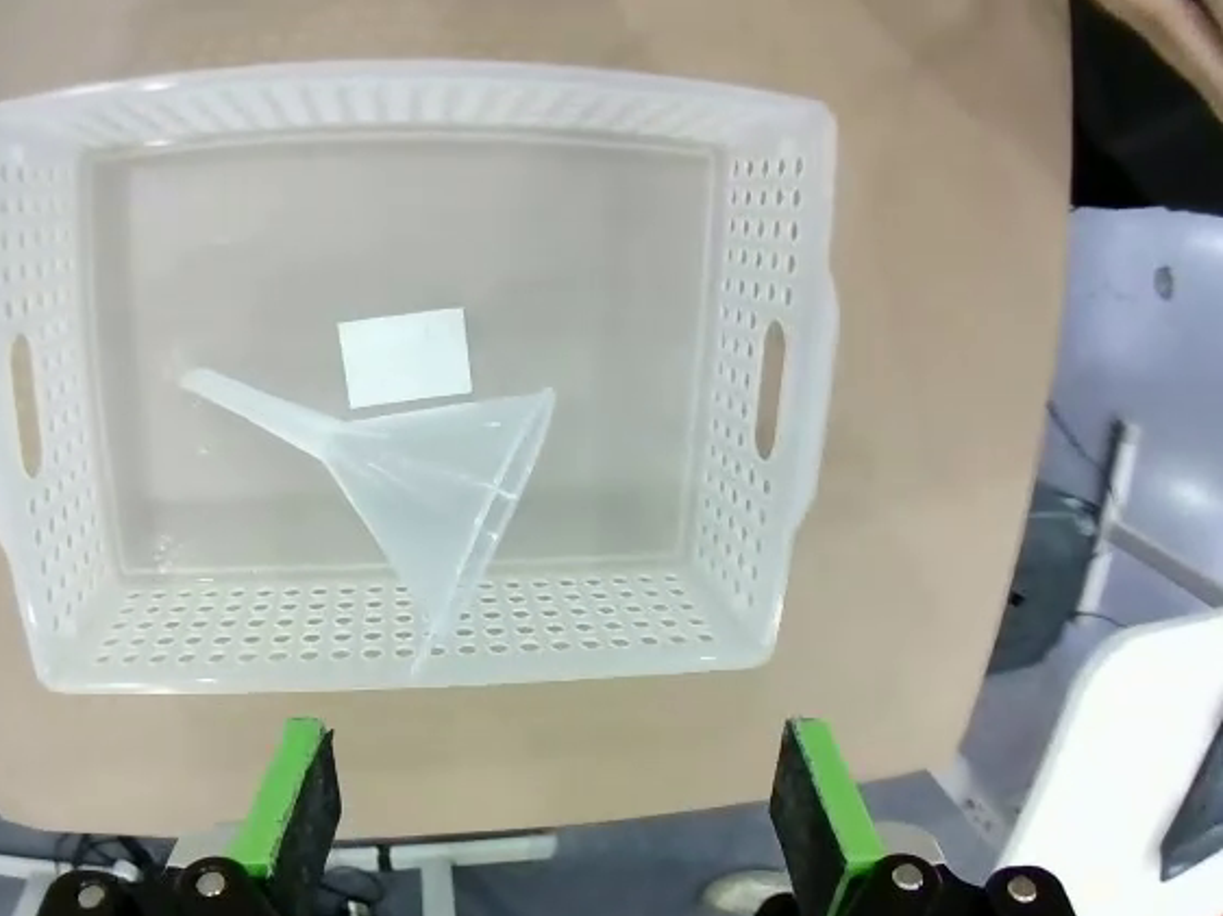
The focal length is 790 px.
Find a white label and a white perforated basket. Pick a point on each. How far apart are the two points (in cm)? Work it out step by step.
White label: pixel (399, 355), depth ≈ 31.2 cm
White perforated basket: pixel (625, 229), depth ≈ 30.7 cm
Difference across the image ≈ 10.6 cm
Depth difference = 31.2 − 30.7 = 0.5 cm
Straight-line distance = √(difference across the image² + depth difference²) = √(10.6² + 0.5²) = 10.6 cm
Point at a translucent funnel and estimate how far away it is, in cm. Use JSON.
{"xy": [431, 479], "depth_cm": 33.3}
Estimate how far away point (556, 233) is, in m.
0.304
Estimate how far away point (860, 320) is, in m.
0.337
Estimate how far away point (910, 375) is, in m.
0.351
